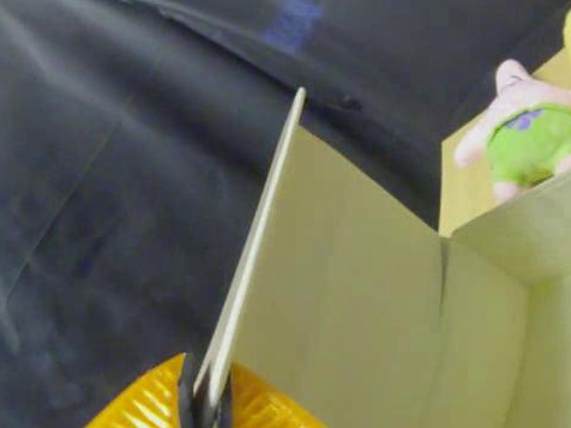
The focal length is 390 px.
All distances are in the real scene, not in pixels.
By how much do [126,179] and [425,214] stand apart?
25.96 inches

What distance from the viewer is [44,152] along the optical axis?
0.65 metres

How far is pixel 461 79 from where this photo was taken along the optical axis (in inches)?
27.90

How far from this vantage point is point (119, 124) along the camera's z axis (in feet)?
2.33

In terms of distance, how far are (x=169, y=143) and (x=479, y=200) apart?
0.57 metres

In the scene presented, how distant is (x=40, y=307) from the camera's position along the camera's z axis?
22.07 inches

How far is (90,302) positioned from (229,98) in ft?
1.78

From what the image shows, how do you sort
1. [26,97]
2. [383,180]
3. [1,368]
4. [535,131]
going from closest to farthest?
1. [535,131]
2. [1,368]
3. [26,97]
4. [383,180]

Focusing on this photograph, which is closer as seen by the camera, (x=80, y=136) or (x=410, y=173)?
(x=80, y=136)

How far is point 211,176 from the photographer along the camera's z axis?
736 millimetres

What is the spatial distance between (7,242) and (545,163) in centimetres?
82.8

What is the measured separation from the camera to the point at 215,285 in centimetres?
67.9

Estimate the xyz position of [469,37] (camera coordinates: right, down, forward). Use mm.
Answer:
(375, -376, 630)

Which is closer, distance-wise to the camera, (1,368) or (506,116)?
(506,116)

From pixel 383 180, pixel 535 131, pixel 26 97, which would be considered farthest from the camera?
pixel 383 180

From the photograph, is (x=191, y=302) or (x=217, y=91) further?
(x=217, y=91)

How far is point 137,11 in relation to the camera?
776mm

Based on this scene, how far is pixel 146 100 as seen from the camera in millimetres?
745

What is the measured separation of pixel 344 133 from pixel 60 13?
778 mm

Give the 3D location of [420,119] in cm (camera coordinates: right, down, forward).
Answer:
(30.7, -23.4, 81.8)

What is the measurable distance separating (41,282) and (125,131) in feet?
1.21

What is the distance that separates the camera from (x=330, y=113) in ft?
2.82

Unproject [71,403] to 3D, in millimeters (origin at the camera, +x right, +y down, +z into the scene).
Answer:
(-343, 378, 523)
